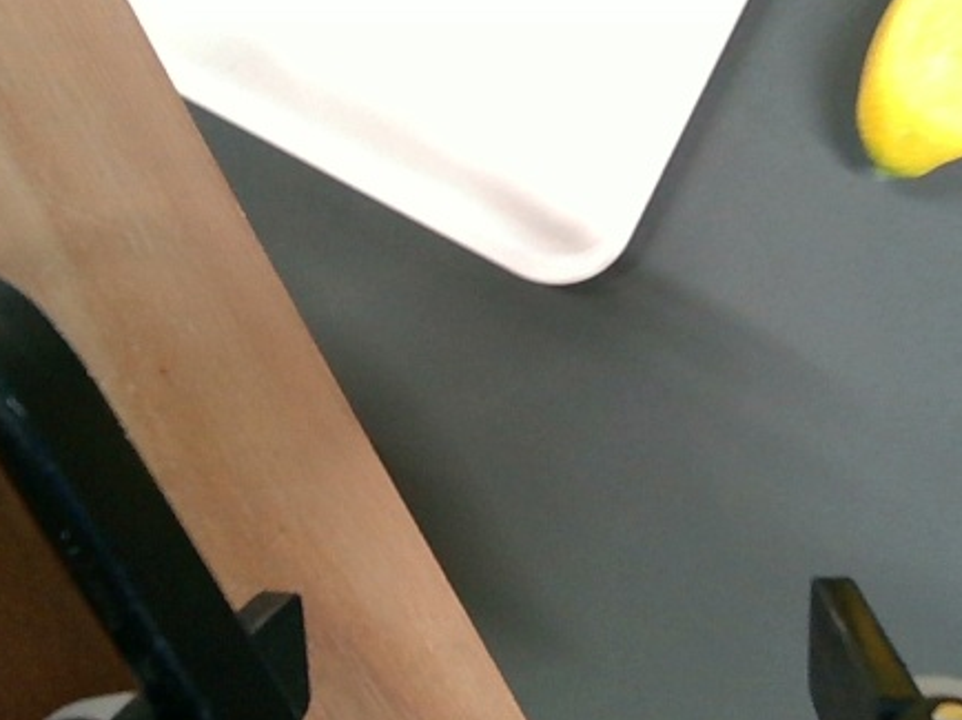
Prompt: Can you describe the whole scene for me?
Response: A white tray with a rounded corner sits on a dark grey surface, with a yellow, lemon-like object partly in view at the right. A wooden panel with a black bar handle runs along the left side. The dark tips of a gripper show at the bottom edge.

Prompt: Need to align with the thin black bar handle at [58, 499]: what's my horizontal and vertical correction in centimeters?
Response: Left 5.1cm / up 3.8cm.

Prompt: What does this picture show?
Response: It shows a close view from above of a grey surface holding a white tray and a yellow fruit-like object, beside a wooden panel with a black handle.

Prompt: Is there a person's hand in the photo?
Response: No, there is no hand in view.

